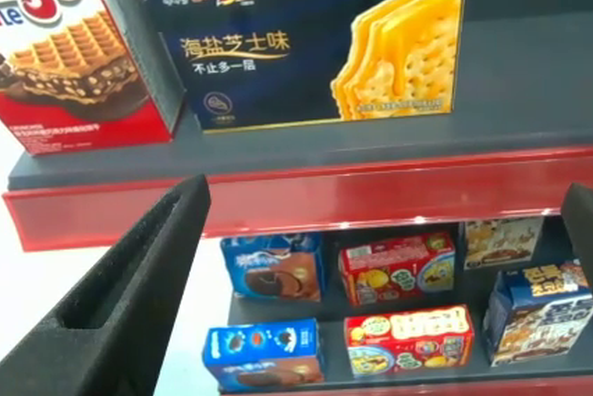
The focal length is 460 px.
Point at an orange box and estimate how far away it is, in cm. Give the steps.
Pixel: (419, 339)
Edge pixels: (346, 347), (472, 334)
Apparent size = √((472 − 346)² + (347 − 334)²) = 127 px
Actual size ≈ 14.0 cm
Depth = focal length × actual size ÷ apparent size = 460 × 14.0 ÷ 127 = 50.7 cm
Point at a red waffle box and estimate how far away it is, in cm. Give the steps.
Pixel: (394, 269)
Edge pixels: (342, 278), (453, 258)
Apparent size = √((453 − 342)² + (278 − 258)²) = 113 px
Actual size ≈ 14.0 cm
Depth = focal length × actual size ÷ apparent size = 460 × 14.0 ÷ 113 = 57.0 cm
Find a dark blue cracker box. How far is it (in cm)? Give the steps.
Pixel: (261, 356)
Edge pixels: (203, 362), (318, 351)
Apparent size = √((318 − 203)² + (362 − 351)²) = 116 px
Actual size ≈ 13.2 cm
Depth = focal length × actual size ÷ apparent size = 460 × 13.2 ÷ 116 = 52.3 cm
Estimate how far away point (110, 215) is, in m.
0.277
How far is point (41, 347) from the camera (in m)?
0.074
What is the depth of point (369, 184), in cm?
25.9
